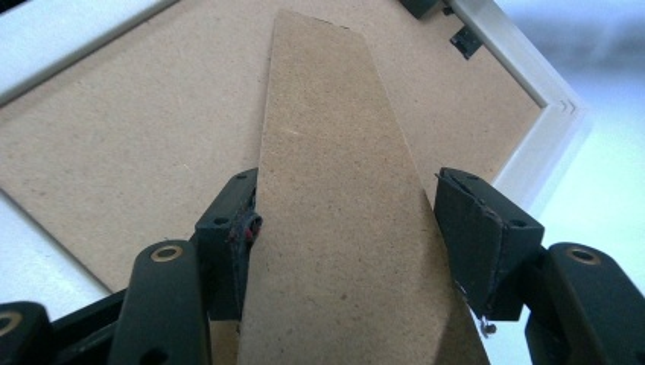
Input: Estimate how far from the lens the spot at pixel (551, 230) is. Answer in cm. No need to be exact.
Output: 17 centimetres.
Input: How far from the camera would you say the spot at pixel (79, 67) is? Answer in cm. No need to be exact.
Output: 11 centimetres.
Input: Checking: how far is the spot at pixel (204, 244) from my camera right now? Answer in cm. No need to be exact.
Output: 6 centimetres.
Input: farther from camera: the spot at pixel (335, 181) than the spot at pixel (470, 37)?
Output: No.
Input: how far away is the spot at pixel (335, 181) from the spot at pixel (204, 244)
Answer in cm. No need to be exact.
Output: 4 centimetres.
Input: What depth would a depth sensor at the camera report for the spot at pixel (102, 158)? Answer in cm. No need to be exact.
Output: 10 centimetres.
Input: In this image, is the spot at pixel (256, 282) over 10 centimetres away from the camera?
Output: No.
Input: what is distance between the spot at pixel (79, 67) and the spot at pixel (551, 230)
Answer in cm. No need to be exact.
Output: 22 centimetres.
